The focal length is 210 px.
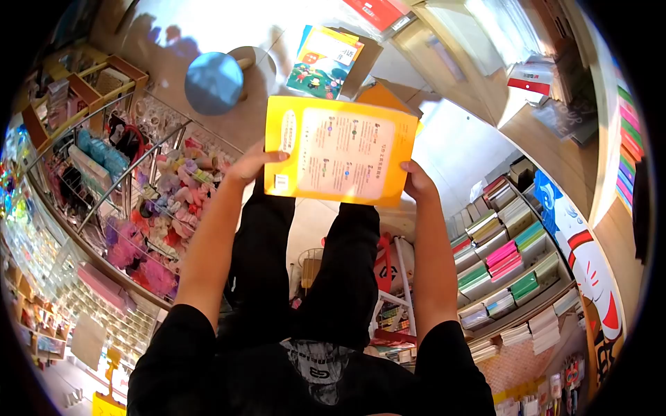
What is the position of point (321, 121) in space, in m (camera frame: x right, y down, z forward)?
(-0.006, -0.170, 0.383)

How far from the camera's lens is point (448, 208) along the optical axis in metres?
1.249

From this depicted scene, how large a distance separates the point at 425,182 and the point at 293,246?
4.494 ft

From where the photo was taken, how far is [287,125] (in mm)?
386

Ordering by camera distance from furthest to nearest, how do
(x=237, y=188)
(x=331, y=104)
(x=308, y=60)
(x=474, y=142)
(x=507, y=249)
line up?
1. (x=474, y=142)
2. (x=507, y=249)
3. (x=308, y=60)
4. (x=237, y=188)
5. (x=331, y=104)

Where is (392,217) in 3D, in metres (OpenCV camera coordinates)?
(0.423, 0.043, 1.278)

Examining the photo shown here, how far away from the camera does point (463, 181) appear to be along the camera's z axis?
108.7 cm

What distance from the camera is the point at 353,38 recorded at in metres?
0.547

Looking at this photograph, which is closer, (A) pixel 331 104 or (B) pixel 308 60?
(A) pixel 331 104

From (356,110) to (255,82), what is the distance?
662mm

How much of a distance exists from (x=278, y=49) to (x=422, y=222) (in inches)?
32.88

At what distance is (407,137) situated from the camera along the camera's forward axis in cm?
38.6

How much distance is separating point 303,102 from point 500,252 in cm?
117.4

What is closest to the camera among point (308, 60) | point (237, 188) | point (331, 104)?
point (331, 104)

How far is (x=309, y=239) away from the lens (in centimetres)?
152.5

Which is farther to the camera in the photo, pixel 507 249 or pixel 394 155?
pixel 507 249

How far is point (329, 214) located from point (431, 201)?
907 millimetres

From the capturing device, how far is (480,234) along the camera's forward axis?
99.6 centimetres

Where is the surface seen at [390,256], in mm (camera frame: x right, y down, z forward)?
(434, 301, 1327)

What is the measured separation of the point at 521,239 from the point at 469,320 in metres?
0.516

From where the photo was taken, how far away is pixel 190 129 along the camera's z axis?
2.498ft

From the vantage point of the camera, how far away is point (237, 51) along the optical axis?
66.2 centimetres

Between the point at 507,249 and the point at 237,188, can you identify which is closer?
the point at 237,188
